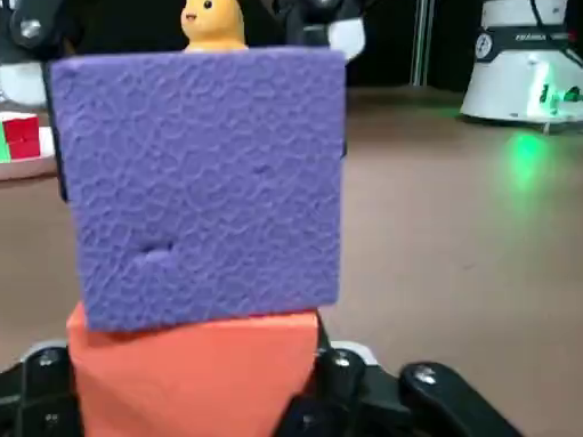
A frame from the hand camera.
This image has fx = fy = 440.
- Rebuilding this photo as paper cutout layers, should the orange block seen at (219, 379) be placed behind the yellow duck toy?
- no
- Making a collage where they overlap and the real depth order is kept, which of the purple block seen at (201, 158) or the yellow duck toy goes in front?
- the purple block
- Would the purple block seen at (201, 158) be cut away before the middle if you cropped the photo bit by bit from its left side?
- yes
